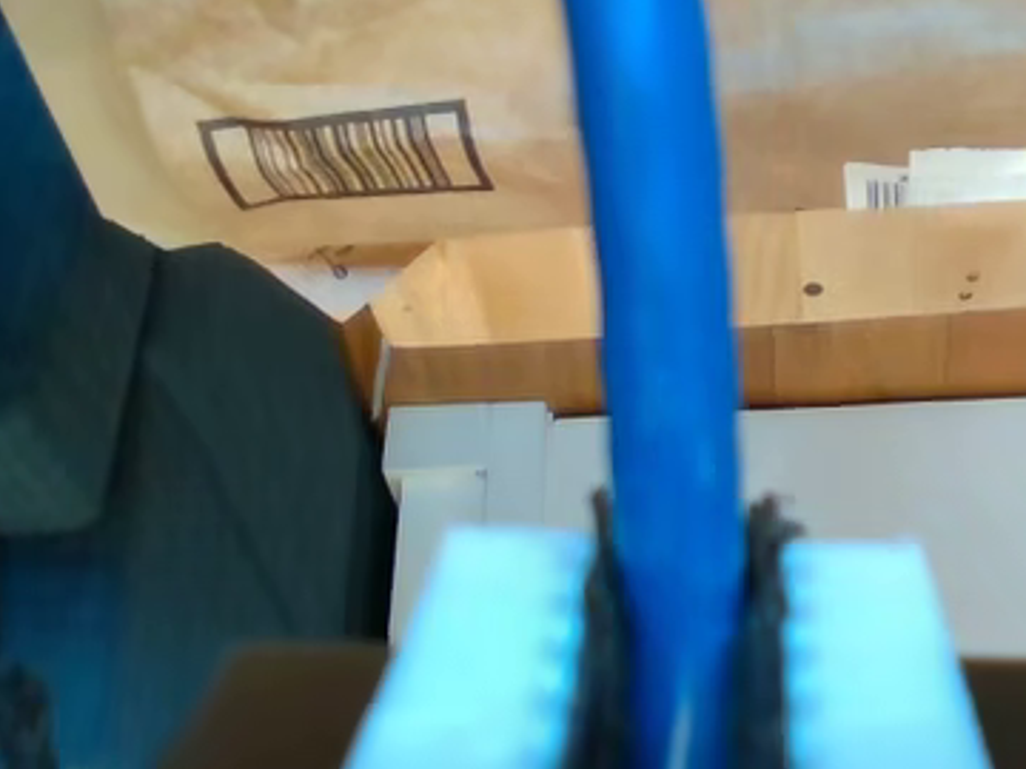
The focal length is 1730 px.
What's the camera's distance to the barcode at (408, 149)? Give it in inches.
18.7 inches
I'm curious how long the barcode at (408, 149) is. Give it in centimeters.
7.3 centimeters
